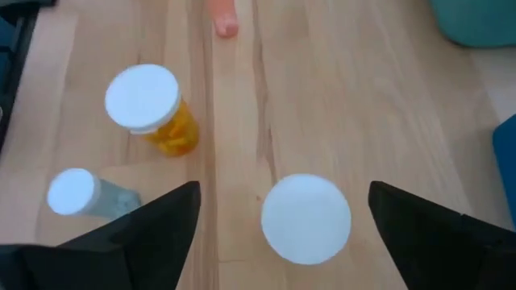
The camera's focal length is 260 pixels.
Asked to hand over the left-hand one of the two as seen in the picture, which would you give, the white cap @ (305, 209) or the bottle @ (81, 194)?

the bottle

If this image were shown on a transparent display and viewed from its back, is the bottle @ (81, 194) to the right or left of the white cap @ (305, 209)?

right

